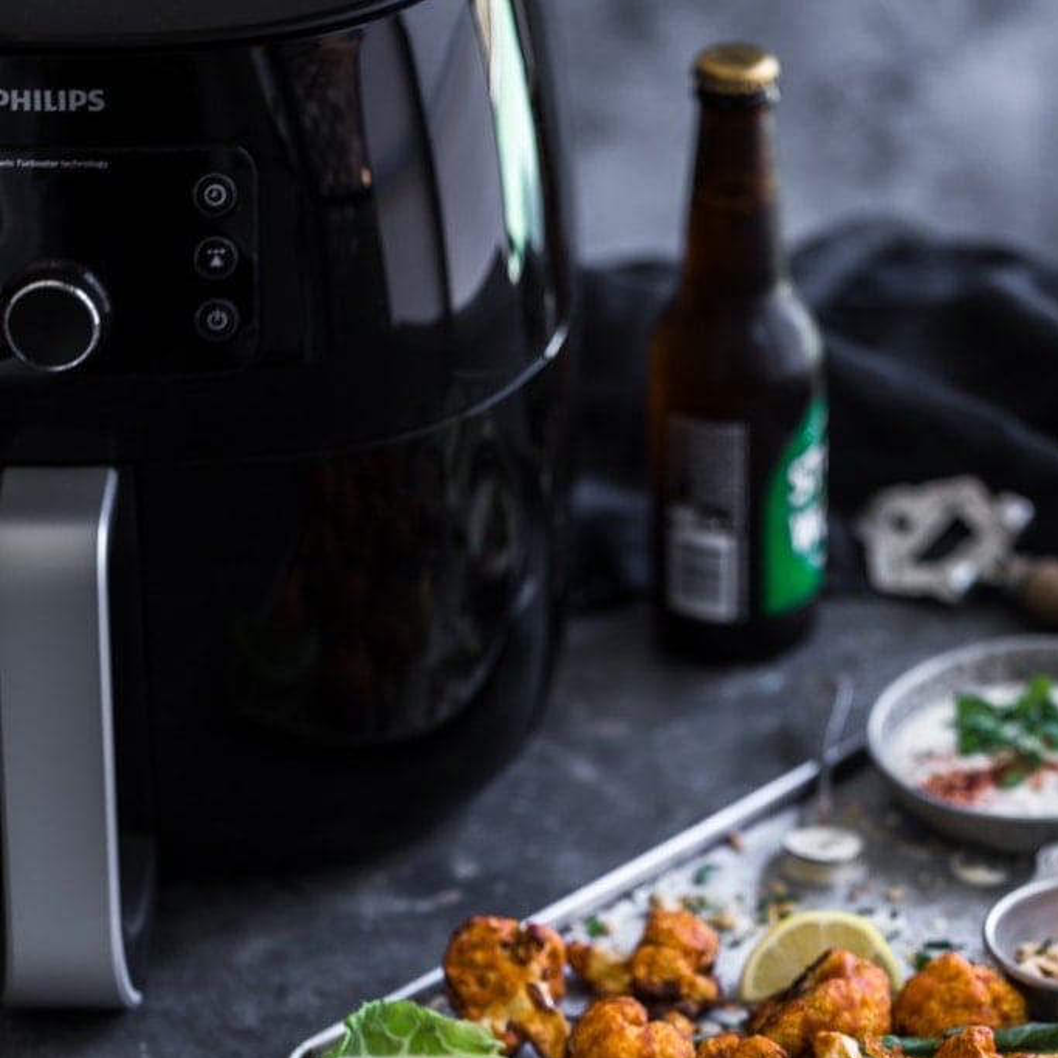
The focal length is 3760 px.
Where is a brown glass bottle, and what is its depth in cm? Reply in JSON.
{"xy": [738, 395], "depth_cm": 139.3}
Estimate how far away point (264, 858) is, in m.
1.31
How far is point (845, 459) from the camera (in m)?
1.56
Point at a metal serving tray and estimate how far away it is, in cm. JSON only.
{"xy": [742, 910], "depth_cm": 130.1}
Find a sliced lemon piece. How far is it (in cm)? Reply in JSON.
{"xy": [810, 945], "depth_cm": 124.0}
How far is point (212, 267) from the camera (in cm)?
117.6
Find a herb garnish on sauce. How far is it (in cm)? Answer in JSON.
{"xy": [1018, 730], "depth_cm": 137.1}
